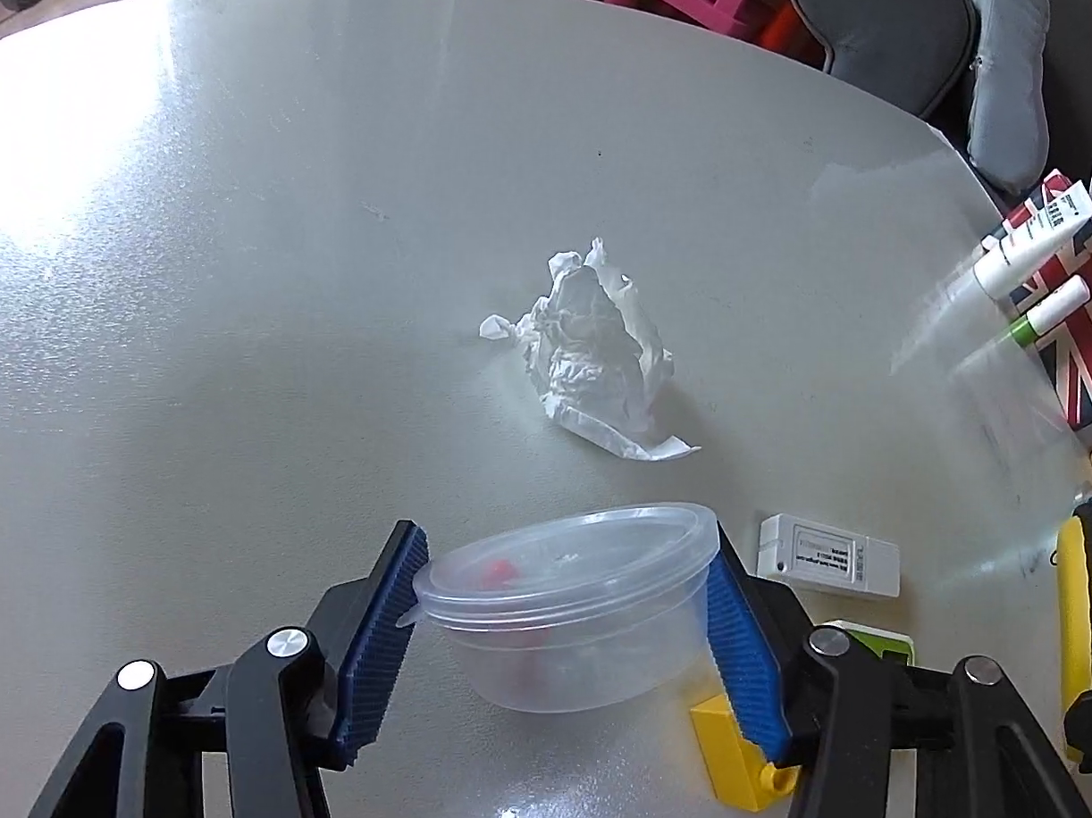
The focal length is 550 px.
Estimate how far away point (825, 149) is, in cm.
28.9
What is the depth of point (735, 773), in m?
0.110
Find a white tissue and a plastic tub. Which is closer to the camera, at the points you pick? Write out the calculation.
White tissue: at (599, 364), depth ≈ 13.7 cm
Plastic tub: at (569, 614), depth ≈ 8.3 cm
Depths: 8.3 < 13.7
Answer: plastic tub
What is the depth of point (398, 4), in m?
0.239
